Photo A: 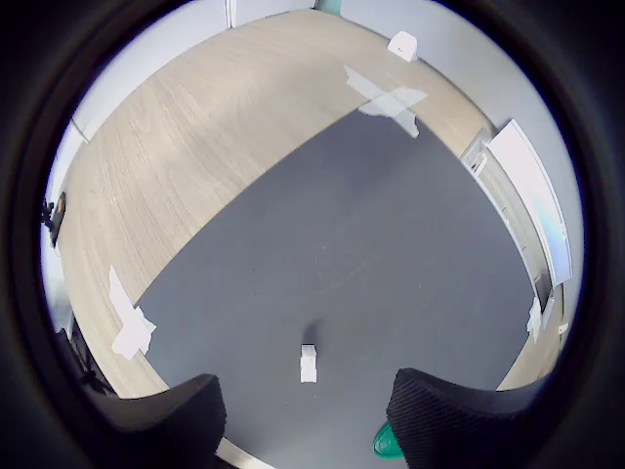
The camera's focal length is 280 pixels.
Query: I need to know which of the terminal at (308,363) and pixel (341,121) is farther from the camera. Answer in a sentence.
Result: Between the terminal at (308,363) and pixel (341,121), the greater distance from the camera belongs to pixel (341,121).
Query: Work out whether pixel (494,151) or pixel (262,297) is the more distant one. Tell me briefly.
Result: For pixel (494,151) versus pixel (262,297), the deeper object is pixel (494,151).
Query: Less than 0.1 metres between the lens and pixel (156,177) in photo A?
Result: no
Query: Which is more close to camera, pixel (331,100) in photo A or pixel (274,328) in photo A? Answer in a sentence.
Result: Comparing pixel (331,100) in photo A with pixel (274,328) in photo A, the nearer to the camera is pixel (274,328) in photo A.
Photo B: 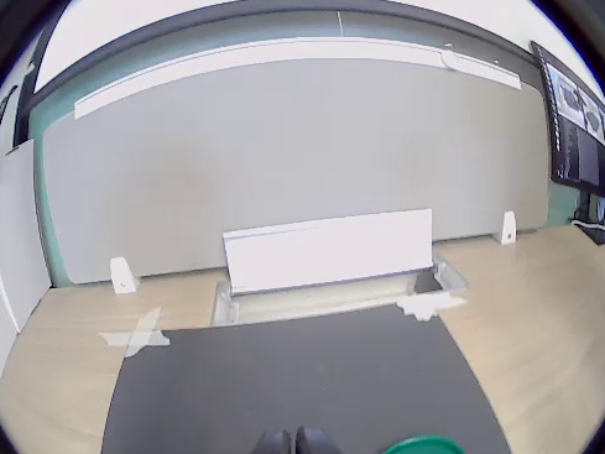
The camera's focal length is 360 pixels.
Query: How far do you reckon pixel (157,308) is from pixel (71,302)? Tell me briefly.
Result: distance from pixel (157,308) to pixel (71,302) is roughly 0.217 metres
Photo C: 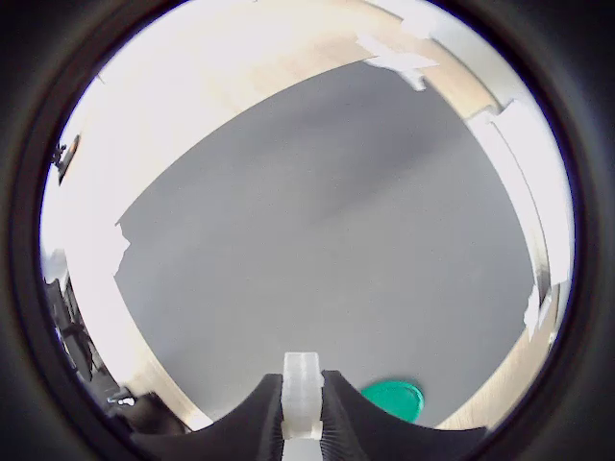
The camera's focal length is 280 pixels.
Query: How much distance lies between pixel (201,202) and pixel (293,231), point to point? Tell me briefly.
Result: Pixel (201,202) and pixel (293,231) are 0.077 metres apart.
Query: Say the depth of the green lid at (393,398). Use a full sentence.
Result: The camera's distance to the green lid at (393,398) comes out to 0.180 metres.
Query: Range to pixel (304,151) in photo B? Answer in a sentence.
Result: Pixel (304,151) in photo B is at a depth of 0.456 metres.
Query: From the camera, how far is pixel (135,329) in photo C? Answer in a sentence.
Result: From where the picture was taken, pixel (135,329) in photo C is about 0.183 metres away.
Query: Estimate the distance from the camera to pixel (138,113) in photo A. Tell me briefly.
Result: The depth of pixel (138,113) in photo A is 0.239 metres.
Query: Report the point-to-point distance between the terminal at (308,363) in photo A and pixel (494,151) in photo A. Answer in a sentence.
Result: The distance separating the terminal at (308,363) in photo A and pixel (494,151) in photo A is roughly 0.353 metres.
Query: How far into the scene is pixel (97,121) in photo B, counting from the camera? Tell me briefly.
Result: The depth of pixel (97,121) in photo B is 0.396 metres.
